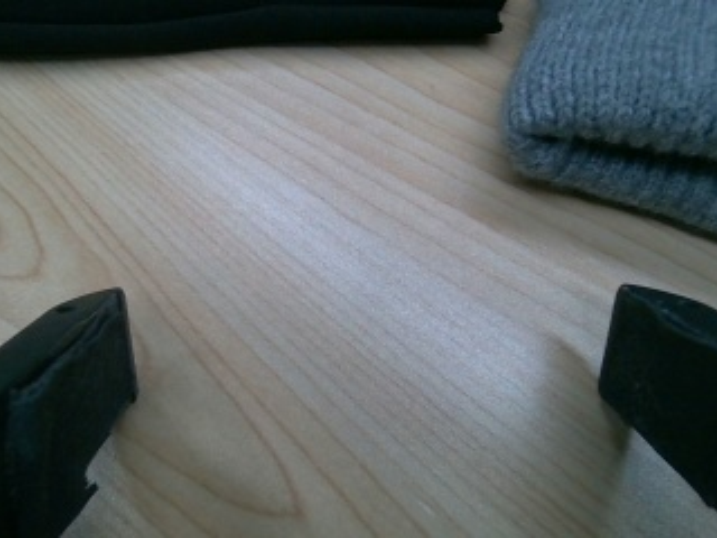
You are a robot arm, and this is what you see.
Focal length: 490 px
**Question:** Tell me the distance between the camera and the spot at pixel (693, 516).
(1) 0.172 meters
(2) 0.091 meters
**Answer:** 2

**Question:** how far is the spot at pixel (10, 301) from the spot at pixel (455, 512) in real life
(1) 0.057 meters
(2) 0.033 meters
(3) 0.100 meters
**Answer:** 3

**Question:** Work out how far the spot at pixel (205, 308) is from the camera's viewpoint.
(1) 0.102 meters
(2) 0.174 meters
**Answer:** 1

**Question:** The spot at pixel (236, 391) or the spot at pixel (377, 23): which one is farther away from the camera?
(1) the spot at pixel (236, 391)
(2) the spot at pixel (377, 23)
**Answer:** 2

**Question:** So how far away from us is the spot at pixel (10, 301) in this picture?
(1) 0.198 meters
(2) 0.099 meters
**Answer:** 2

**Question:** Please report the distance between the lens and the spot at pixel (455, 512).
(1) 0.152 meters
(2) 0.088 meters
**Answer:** 2

